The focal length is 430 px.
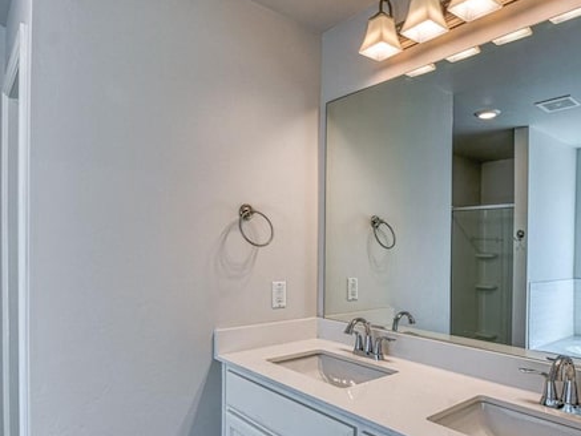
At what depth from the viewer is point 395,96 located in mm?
1930

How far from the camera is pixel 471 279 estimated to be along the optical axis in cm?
158

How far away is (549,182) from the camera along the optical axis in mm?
1401

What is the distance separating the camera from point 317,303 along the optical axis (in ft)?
6.99

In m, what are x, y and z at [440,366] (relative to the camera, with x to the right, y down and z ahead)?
(0.55, 0.55, 1.56)

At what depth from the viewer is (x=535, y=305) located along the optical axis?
1390 mm

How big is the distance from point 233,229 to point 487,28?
1.21 metres

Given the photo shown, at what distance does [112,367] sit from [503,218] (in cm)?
148

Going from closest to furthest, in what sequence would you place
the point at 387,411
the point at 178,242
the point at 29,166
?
the point at 387,411 → the point at 29,166 → the point at 178,242

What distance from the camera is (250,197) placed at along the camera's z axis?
75.1 inches

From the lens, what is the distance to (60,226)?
1.46 metres

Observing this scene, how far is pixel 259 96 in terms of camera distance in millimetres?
1969

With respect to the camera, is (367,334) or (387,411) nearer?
(387,411)

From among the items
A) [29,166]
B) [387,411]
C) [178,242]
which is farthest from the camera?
[178,242]

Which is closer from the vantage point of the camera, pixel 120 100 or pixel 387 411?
pixel 387 411

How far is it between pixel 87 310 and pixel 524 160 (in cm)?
158

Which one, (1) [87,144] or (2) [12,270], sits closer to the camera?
(1) [87,144]

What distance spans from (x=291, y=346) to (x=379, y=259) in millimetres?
558

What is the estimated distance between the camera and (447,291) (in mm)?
1682

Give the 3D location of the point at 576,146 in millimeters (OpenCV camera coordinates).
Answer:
(892, -220, 1340)

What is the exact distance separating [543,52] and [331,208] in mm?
1064

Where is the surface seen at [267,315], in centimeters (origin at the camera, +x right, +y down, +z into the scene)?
(-10, 44, 194)

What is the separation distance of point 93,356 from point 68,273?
0.30m
